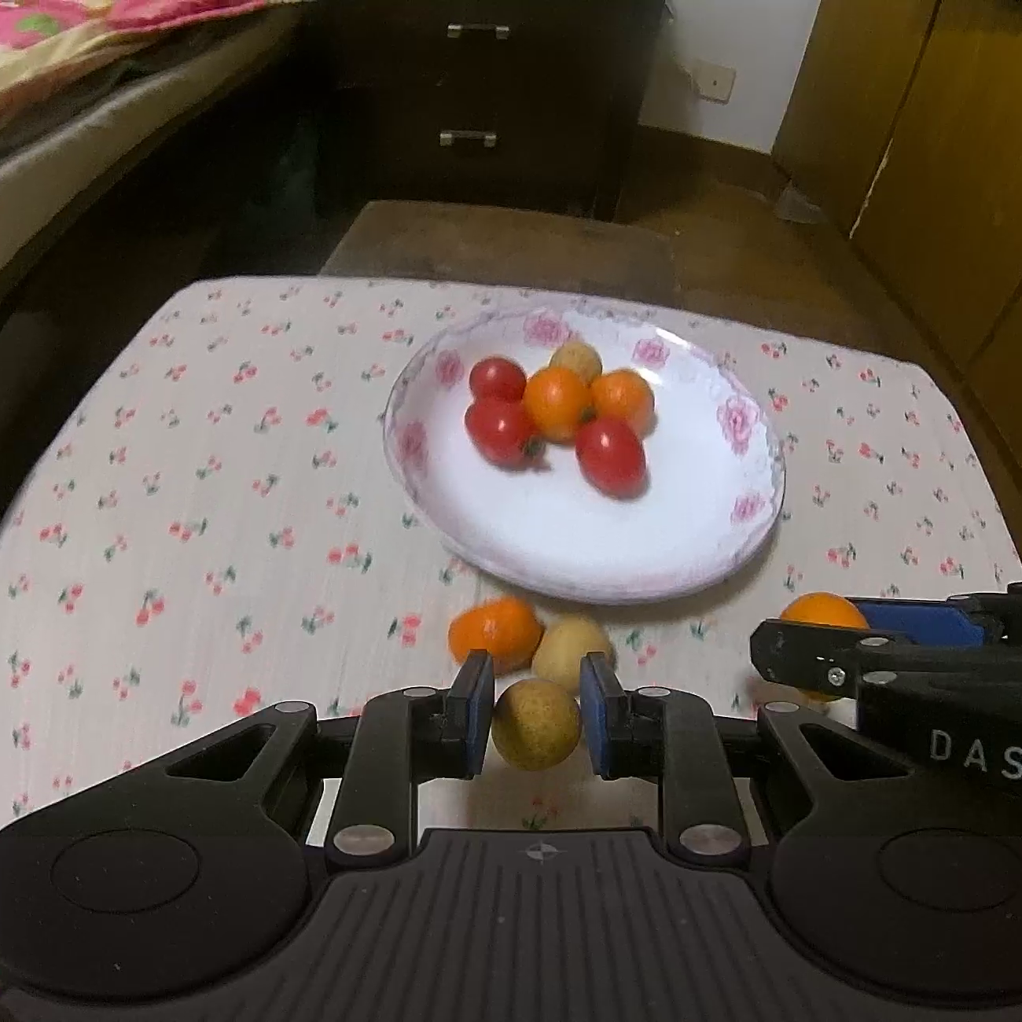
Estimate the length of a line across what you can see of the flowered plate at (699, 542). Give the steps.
Physical size ≈ 18.5 cm
Edge pixels: (385, 413), (785, 486)
Size in pixels = sqrt((785 - 385)^2 + (486 - 413)^2) = 407 px
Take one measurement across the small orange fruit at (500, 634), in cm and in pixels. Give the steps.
Physical size ≈ 3.3 cm
Edge pixels: (451, 621), (538, 644)
Size in pixels = sqrt((538 - 451)^2 + (644 - 621)^2) = 90 px
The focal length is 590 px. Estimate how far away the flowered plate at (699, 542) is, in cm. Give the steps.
Distance from the camera = focal length * physical size / size in pixels = 590 * 18.5 / 407 = 26.8 cm
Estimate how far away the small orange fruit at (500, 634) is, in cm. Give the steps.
Distance from the camera = focal length * physical size / size in pixels = 590 * 3.3 / 90 = 21.6 cm
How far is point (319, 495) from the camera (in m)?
0.262
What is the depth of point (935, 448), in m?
0.342
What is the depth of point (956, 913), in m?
0.040
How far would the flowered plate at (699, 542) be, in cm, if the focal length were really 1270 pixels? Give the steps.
Distance from the camera = focal length * physical size / size in pixels = 1270 * 18.5 / 407 = 57.7 cm
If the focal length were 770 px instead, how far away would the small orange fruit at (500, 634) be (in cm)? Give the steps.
Distance from the camera = focal length * physical size / size in pixels = 770 * 3.3 / 90 = 28.2 cm
